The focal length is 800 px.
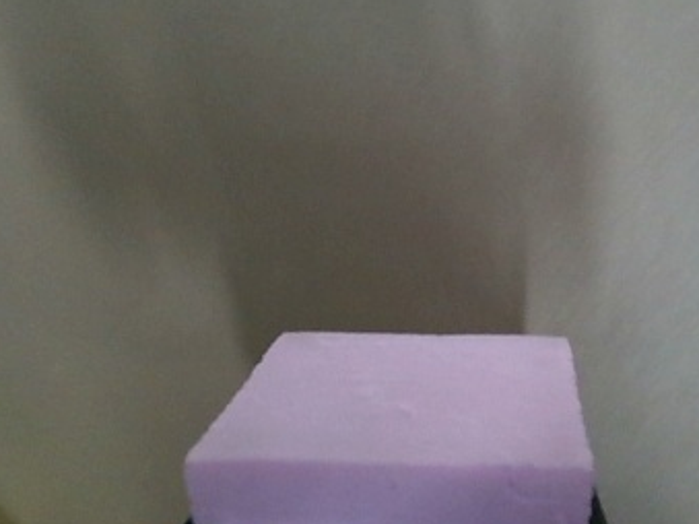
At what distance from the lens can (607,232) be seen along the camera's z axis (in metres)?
0.193

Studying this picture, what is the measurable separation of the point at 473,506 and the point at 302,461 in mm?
26

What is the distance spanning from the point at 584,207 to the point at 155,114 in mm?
112

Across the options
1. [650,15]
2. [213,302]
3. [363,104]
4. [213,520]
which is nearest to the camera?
[213,520]

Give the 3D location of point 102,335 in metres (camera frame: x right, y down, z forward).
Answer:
(-0.068, 0.020, 0.236)

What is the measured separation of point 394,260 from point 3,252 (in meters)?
0.111

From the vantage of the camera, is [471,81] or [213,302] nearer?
[471,81]

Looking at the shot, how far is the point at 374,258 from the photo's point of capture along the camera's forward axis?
210mm

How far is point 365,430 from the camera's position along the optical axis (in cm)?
13.1

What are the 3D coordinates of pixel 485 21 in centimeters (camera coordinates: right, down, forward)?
(3.2, -5.7, 18.6)

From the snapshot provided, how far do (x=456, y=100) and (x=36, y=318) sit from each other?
13.5 cm

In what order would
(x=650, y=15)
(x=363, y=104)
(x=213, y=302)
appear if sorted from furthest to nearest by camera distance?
(x=213, y=302) > (x=363, y=104) > (x=650, y=15)

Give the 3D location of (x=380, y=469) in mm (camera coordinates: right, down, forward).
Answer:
(5, 31, 120)

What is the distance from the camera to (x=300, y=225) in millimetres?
212

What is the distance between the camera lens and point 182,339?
23.0cm

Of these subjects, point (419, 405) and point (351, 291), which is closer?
point (419, 405)

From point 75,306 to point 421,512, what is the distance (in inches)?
5.75

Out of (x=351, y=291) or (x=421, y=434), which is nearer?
(x=421, y=434)

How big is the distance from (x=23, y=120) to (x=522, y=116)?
132 mm

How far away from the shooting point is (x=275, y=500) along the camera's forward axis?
125mm

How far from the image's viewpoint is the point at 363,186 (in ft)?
0.673

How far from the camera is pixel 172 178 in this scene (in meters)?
0.217

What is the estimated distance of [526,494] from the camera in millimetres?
118
